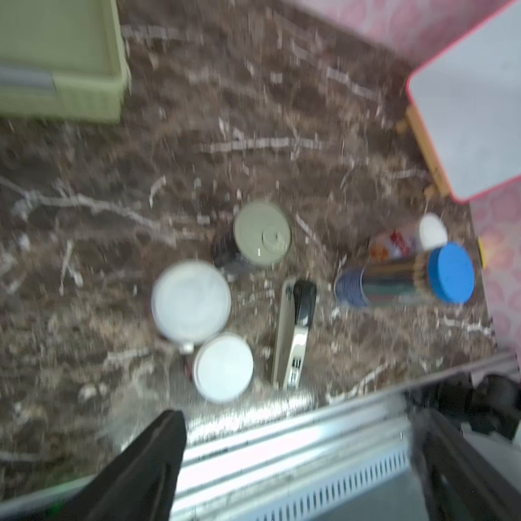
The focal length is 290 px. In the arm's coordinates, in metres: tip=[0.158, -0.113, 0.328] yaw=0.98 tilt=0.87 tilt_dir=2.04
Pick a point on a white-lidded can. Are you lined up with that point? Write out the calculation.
White-lidded can: at (420, 235)
Spot straight below the gripper: (173, 366)
Error right in the image ≈ 0.318 m
Error up in the image ≈ 0.172 m
Image right, in the arm's axes = (cos(yaw), sin(yaw)) = (cos(0.98), sin(0.98)) = (0.557, 0.830)
Image up, in the arm's axes = (-sin(yaw), cos(yaw)) = (-0.830, 0.557)
Move = error right · image right + error up · image up = 0.318 · (0.557, 0.830) + 0.172 · (-0.830, 0.557) = (0.034, 0.360) m
Target = tip + move = (0.158, -0.113) + (0.034, 0.360) = (0.192, 0.247) m
Distance to move = √(0.034² + 0.360²) = 0.362 m
Lined up (within 0.02 m)? 0.362 ≥ 0.02, so no
